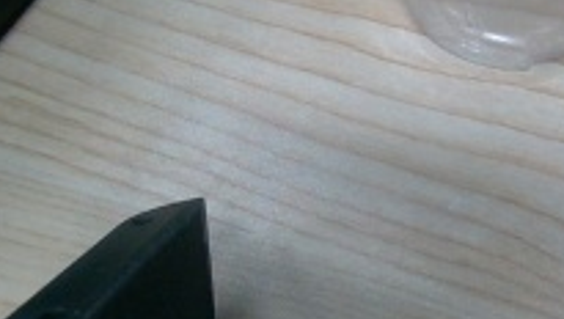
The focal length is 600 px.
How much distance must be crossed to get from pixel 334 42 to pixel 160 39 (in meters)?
0.038

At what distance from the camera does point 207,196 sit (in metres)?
0.117

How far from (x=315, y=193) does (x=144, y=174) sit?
0.033 meters

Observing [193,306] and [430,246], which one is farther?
[430,246]

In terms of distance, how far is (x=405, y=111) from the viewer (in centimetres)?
12.0

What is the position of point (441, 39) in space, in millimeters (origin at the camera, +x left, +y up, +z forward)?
(-34, 26, 127)

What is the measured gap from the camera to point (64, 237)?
0.384ft

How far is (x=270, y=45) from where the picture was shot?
135 millimetres

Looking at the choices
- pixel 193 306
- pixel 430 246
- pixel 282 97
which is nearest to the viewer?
pixel 193 306

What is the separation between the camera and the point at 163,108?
0.130 m

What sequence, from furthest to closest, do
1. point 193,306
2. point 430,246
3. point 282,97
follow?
point 282,97 → point 430,246 → point 193,306

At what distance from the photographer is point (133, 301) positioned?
2.67 inches

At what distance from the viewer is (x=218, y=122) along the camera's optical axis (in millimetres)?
126

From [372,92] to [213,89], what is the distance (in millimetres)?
33

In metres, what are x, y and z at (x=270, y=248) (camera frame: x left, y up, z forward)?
(0.002, -0.016, 0.109)

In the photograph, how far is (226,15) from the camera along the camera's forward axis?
14.1 centimetres

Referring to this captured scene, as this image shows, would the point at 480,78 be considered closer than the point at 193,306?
No

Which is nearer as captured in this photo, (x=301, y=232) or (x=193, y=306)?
(x=193, y=306)

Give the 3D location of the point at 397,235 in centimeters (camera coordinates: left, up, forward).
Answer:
(-2.1, -1.4, 10.6)

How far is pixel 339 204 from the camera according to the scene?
0.365 ft

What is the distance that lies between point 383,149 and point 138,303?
0.202ft
